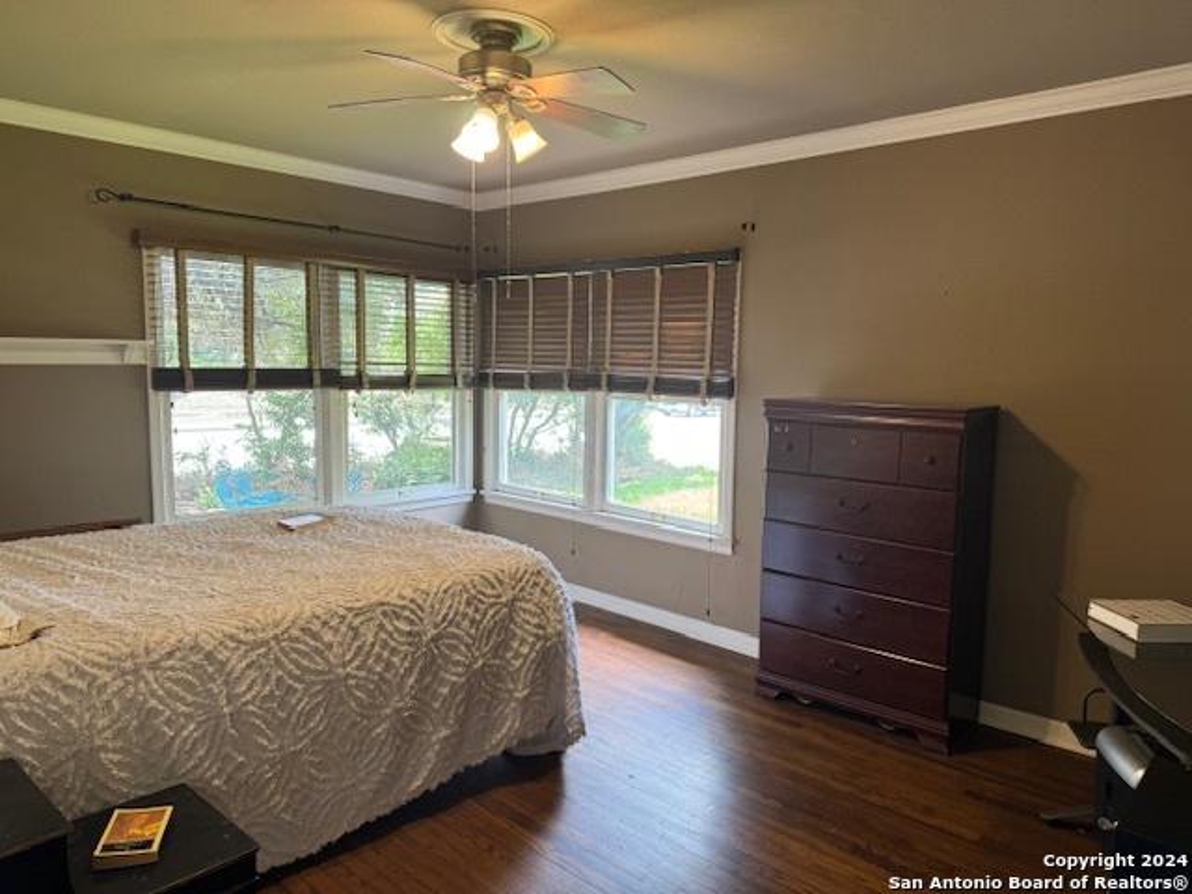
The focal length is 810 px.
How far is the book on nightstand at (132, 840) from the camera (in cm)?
162.1
